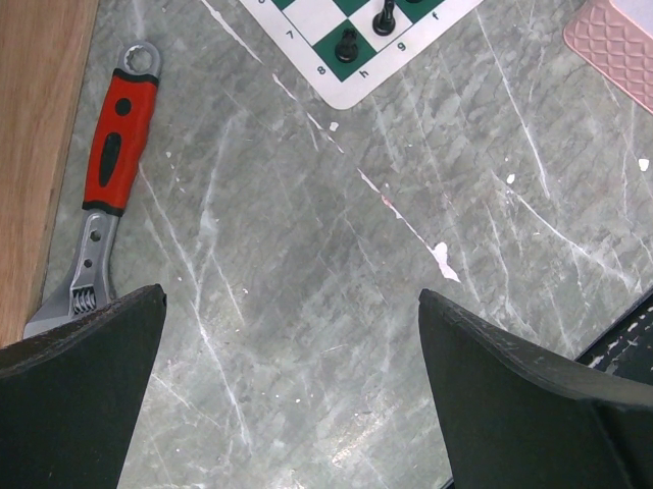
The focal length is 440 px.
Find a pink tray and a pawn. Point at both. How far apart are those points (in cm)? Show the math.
Pink tray: pixel (605, 36), depth ≈ 31.8 cm
Pawn: pixel (346, 46), depth ≈ 33.9 cm
Offset in the image plane ≈ 18.7 cm
Depth offset = 33.9 − 31.8 = 2.1 cm
Straight-line distance = √(offset in the image plane² + depth offset²) = √(18.7² + 2.1²) = 18.8 cm
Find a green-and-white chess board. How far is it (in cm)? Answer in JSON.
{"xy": [304, 24], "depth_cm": 34.3}
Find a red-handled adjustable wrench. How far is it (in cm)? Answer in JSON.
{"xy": [82, 294], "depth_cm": 31.7}
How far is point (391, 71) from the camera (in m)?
0.34
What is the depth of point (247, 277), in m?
0.33
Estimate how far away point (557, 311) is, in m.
0.33
